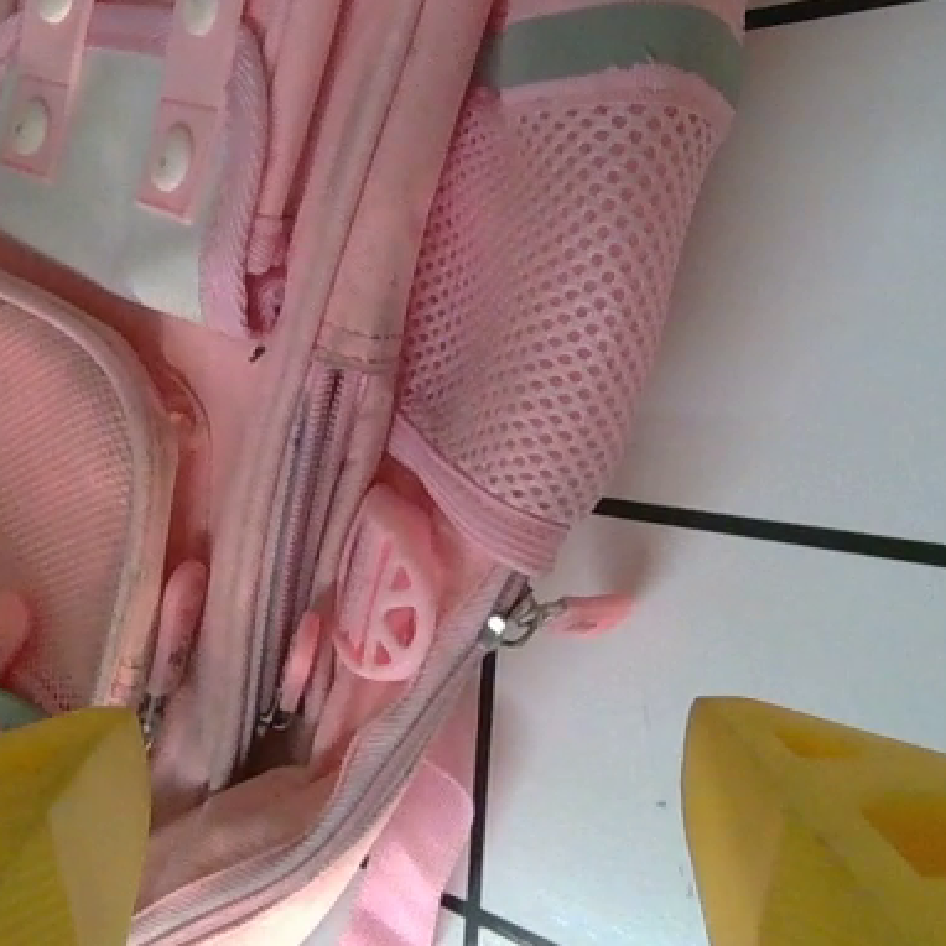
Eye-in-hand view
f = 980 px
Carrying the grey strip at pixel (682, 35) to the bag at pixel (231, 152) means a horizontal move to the left in the frame.
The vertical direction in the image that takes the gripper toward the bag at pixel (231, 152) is up.
